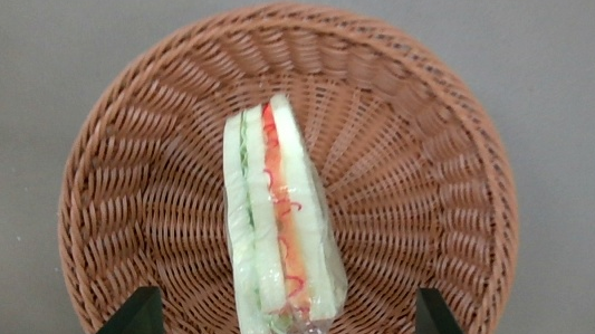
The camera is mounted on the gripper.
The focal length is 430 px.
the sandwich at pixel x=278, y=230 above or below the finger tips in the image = above
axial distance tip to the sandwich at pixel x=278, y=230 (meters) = 0.06
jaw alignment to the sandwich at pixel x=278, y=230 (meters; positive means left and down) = 0.01, 0.00
